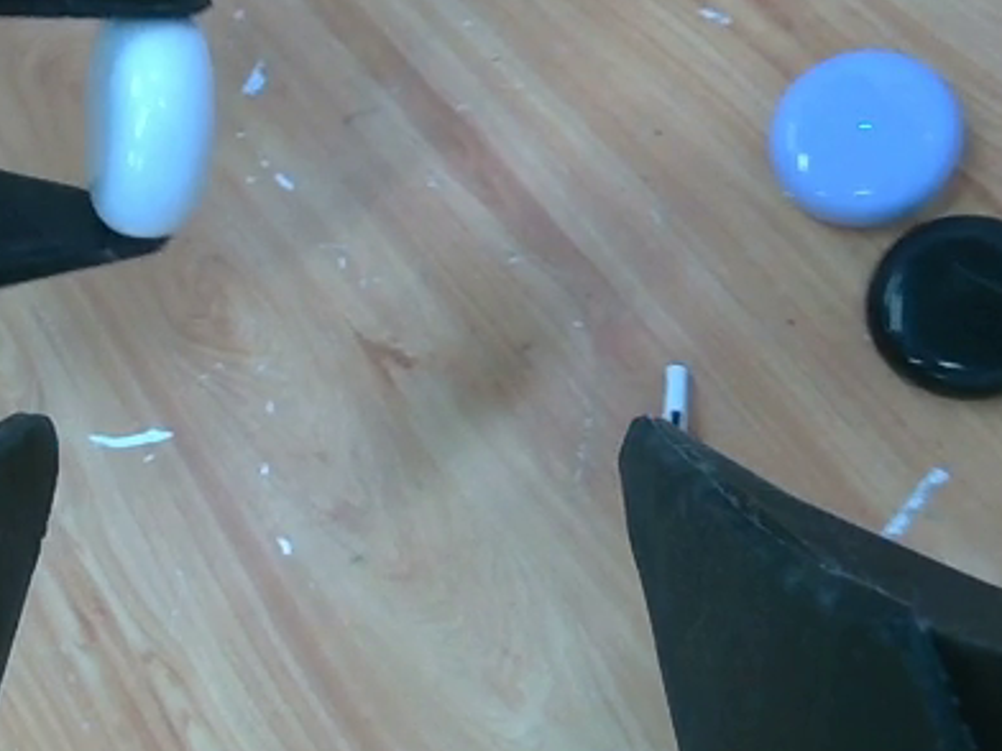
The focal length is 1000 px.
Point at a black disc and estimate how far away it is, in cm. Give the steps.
Position in the image: (975, 307)
Edges: (971, 215), (971, 397)
Span in pixels = 397 - 215 = 182 px
Real span ≈ 4.8 cm
Distance = focal length * real span / span in pixels = 1000 * 4.8 / 182 = 26.4 cm
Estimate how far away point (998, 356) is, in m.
0.25
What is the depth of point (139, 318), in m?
0.36
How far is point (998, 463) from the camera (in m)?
0.26
